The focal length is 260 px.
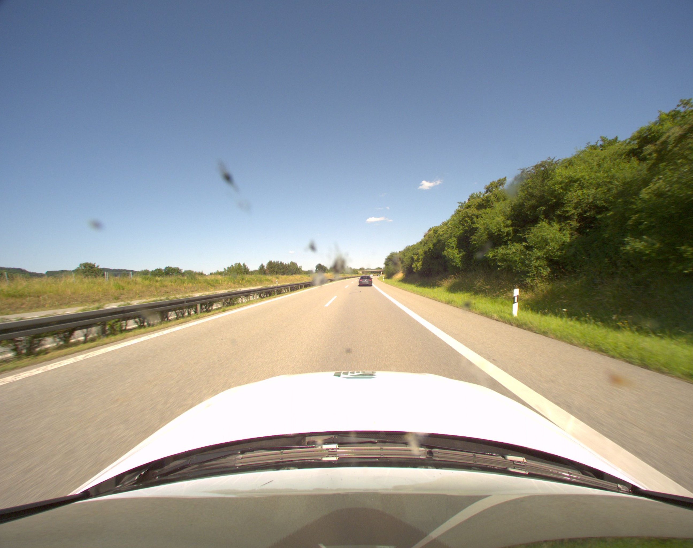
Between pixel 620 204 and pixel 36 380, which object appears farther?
pixel 620 204

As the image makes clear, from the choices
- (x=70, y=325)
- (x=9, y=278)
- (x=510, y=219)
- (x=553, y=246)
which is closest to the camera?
(x=70, y=325)

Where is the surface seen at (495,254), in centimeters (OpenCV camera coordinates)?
(907, -112, 1630)

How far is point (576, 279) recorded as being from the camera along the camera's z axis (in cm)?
1118

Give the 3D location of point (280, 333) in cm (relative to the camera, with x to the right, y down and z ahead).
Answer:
(-184, 156, 678)

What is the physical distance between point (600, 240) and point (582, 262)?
107 centimetres

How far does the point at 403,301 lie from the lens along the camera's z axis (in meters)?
14.0

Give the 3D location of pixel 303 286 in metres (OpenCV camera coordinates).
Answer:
(-5.65, 1.65, 30.69)

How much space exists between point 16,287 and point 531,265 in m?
33.9

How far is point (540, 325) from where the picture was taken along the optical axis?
6713 millimetres

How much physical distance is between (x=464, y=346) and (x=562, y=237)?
1008 cm

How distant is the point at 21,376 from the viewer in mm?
3960

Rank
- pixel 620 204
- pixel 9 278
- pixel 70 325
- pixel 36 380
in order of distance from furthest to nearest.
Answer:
pixel 9 278 > pixel 620 204 > pixel 70 325 > pixel 36 380

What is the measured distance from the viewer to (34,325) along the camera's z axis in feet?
16.2

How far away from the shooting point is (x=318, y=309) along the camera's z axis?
1125 cm

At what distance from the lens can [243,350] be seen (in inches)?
201

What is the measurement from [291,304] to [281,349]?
8204 millimetres

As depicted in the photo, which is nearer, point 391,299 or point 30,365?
point 30,365

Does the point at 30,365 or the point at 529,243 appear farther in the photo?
the point at 529,243

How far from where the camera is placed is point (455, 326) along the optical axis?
7433 millimetres

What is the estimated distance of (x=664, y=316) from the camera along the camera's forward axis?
7.03 metres

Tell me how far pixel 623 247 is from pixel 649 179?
3981mm

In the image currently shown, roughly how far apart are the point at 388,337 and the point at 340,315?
3602 mm
